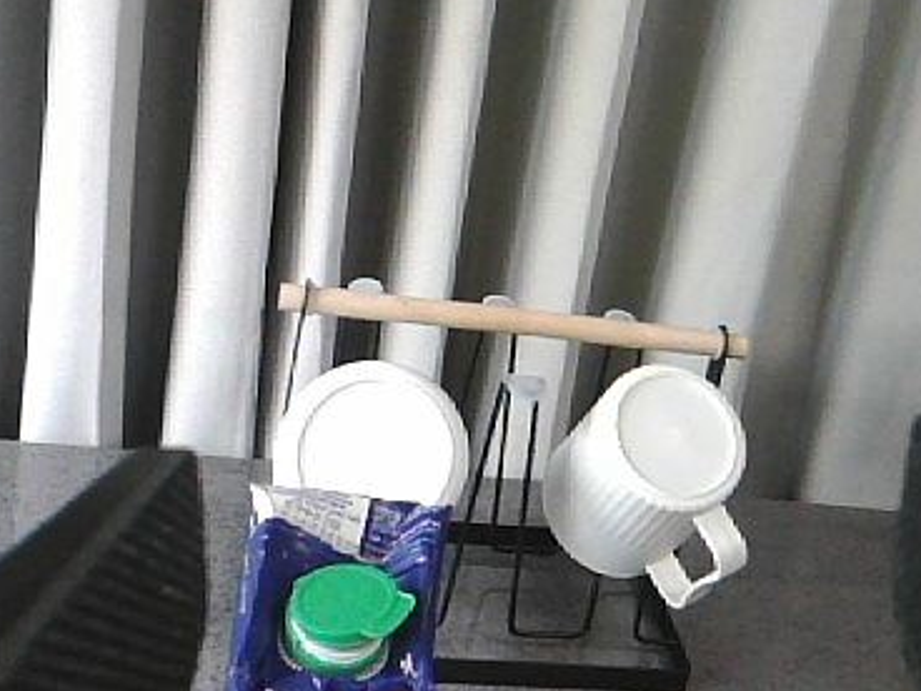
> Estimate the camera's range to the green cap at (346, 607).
About 348 millimeters.
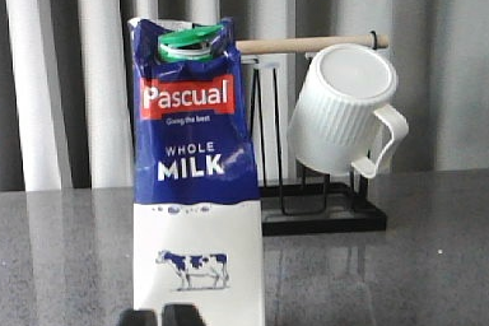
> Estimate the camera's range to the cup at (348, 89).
About 545 millimeters.
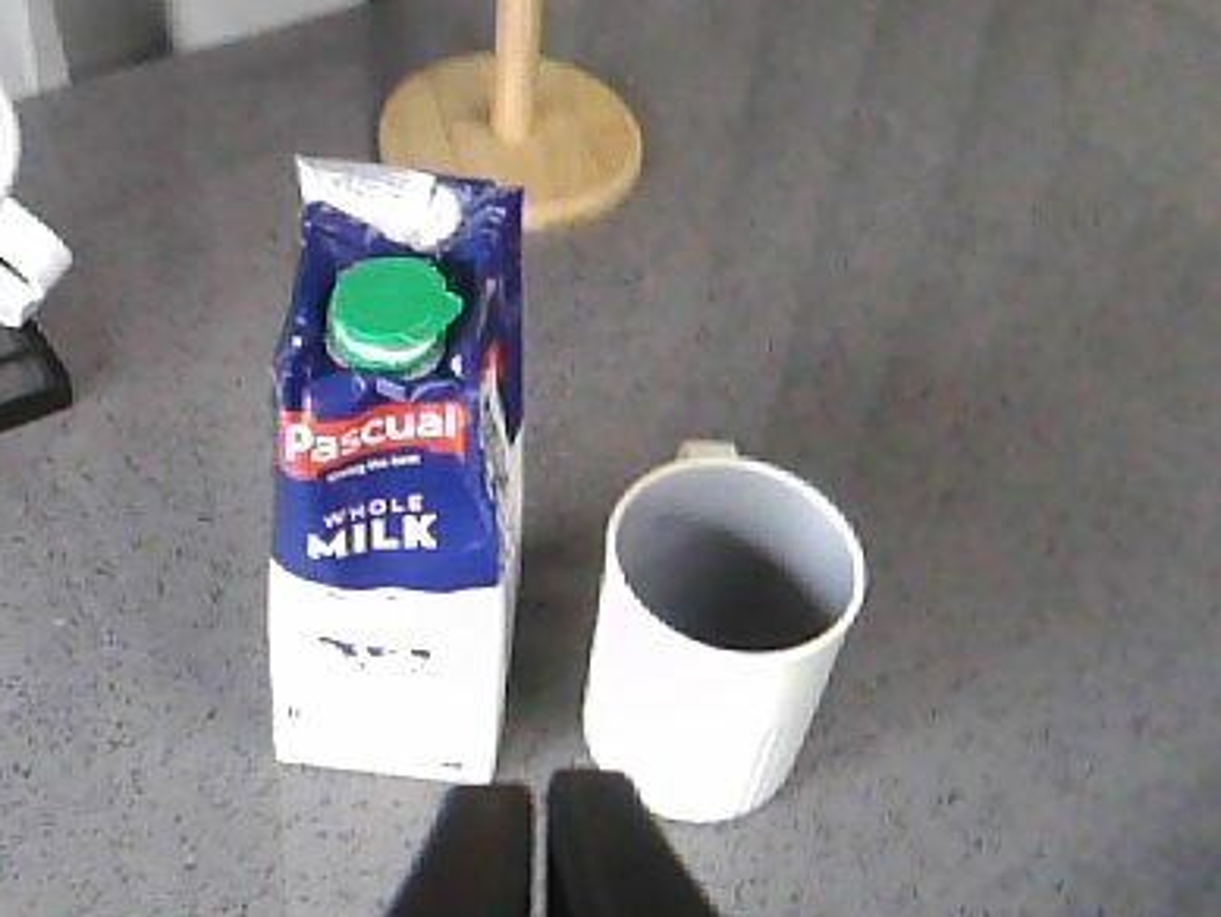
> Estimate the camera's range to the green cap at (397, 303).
About 402 millimeters.
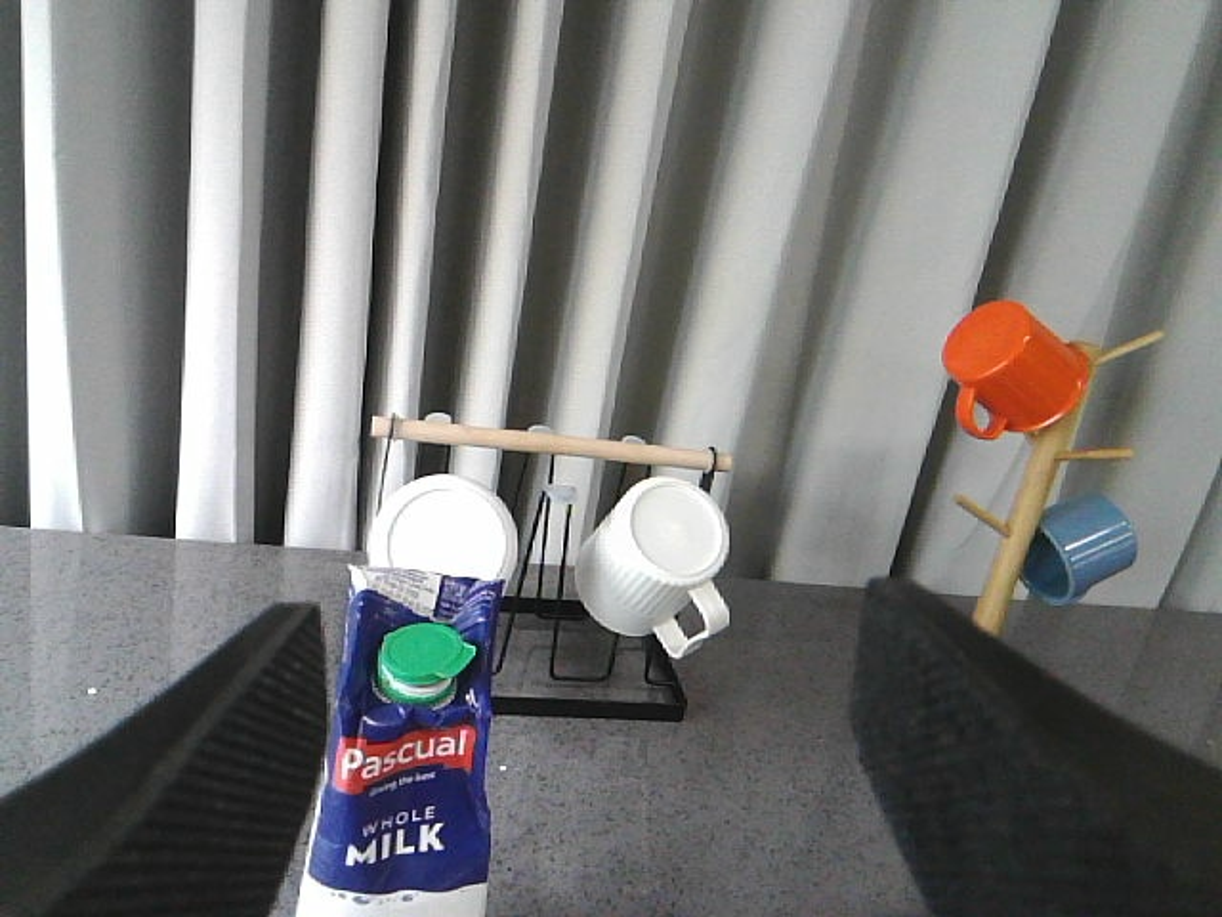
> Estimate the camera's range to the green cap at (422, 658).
About 347 millimeters.
